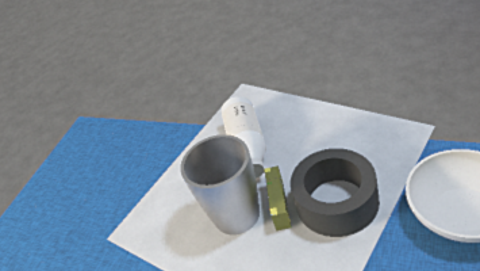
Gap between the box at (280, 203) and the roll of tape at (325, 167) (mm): 12
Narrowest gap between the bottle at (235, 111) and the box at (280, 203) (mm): 8
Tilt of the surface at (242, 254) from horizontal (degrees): 0
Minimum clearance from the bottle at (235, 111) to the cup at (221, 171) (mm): 14
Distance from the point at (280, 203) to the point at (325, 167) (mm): 86
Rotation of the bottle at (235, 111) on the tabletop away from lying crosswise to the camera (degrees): 80
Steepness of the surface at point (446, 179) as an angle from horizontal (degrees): 34
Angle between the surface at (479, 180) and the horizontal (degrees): 34
